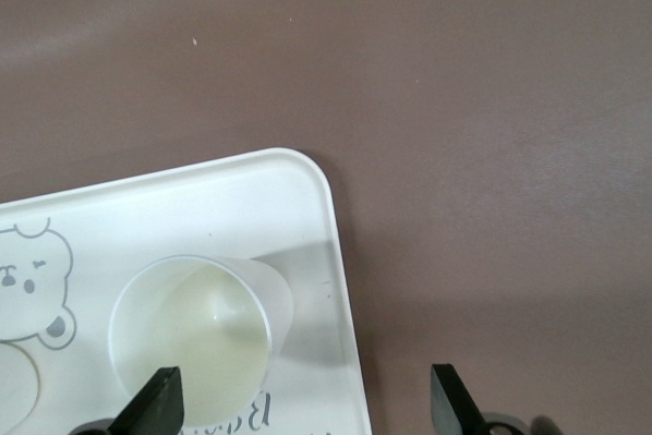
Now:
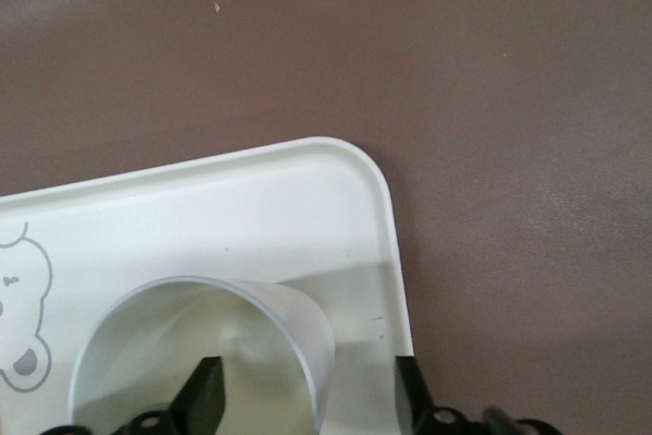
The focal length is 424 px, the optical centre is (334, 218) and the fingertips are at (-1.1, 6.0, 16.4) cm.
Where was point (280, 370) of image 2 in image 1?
[252, 322]
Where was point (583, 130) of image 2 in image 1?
[474, 138]
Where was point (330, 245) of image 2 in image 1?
[288, 229]
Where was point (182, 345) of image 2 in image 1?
[180, 306]
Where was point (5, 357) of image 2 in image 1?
[39, 323]
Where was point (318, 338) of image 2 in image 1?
[280, 299]
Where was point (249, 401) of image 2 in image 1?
[230, 347]
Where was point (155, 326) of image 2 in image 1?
[160, 292]
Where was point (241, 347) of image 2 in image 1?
[224, 306]
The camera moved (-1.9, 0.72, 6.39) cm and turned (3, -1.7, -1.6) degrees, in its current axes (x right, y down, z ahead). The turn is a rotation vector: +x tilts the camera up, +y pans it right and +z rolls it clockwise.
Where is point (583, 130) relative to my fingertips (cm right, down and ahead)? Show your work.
Same point in image 1: (474, 138)
Lens distortion: small
Without the rotation = (474, 138) rotated by (-3, 1.7, 1.6) degrees = (489, 164)
Parallax in x = 489 - 583 = -94 px
Pixels from centre = 489 - 334 = 155 px
Depth = (focal length · move right - pixels from centre · move ahead) / parallax = (424 · (-1.9) - 155 · 6.39) / (-94) = (-805.6 - 990.45) / (-94) = -1796.05 / (-94) = 19.1 cm
Right of the camera ≈ 11.4 cm
Down from the camera ≈ -4.0 cm
Offset = (right, down, depth) - fingertips = (11.4, -4.0, 19.1) - (-1.1, 6.0, 16.4) = (12.5, -10.0, 2.7) cm
Is that point where the fingertips would close? no
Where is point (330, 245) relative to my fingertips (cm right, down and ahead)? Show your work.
Same point in image 1: (288, 229)
Lens distortion: small
Without the rotation = (288, 229) rotated by (-3, 1.7, 1.6) degrees = (300, 250)
Parallax in x = 300 - 330 = -30 px
Pixels from centre = 300 - 334 = -34 px
Depth = (focal length · move right - pixels from centre · move ahead) / parallax = (424 · (-1.9) - (-34) · 6.39) / (-30) = (-805.6 - (-217.26)) / (-30) = -588.34 / (-30) = 19.6 cm
Right of the camera = (x - centre x) · depth / focal length = (330 - 334) · 19.6 / 424 = -0.2 cm
Down from the camera = (y - centre y) · depth / focal length = (245 - 218) · 19.6 / 424 = 1.2 cm
Offset = (right, down, depth) - fingertips = (-0.2, 1.2, 19.6) - (-1.1, 6.0, 16.4) = (0.9, -4.8, 3.2) cm
Is that point where the fingertips would close? no
